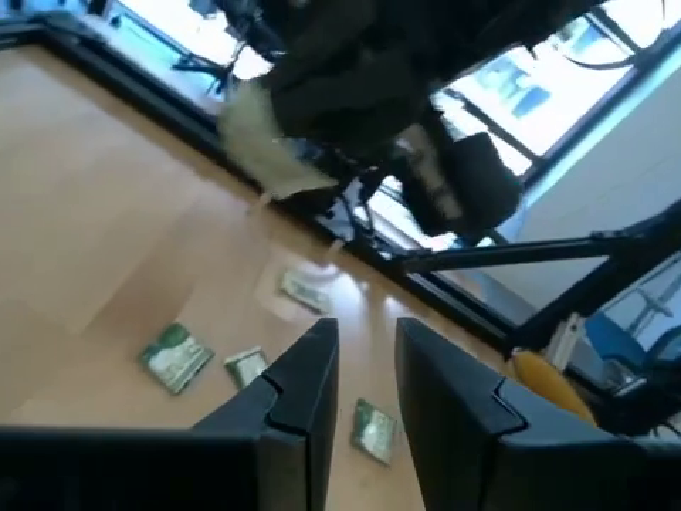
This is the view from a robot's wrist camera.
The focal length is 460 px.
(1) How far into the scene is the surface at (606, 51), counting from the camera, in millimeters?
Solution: about 3011 millimetres
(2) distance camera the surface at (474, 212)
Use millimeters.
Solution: about 219 millimetres
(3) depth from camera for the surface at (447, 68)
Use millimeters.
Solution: about 211 millimetres
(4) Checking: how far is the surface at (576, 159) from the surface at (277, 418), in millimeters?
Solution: about 3354 millimetres
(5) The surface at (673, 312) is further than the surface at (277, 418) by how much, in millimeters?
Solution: about 3290 millimetres
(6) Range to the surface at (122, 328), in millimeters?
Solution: about 311 millimetres
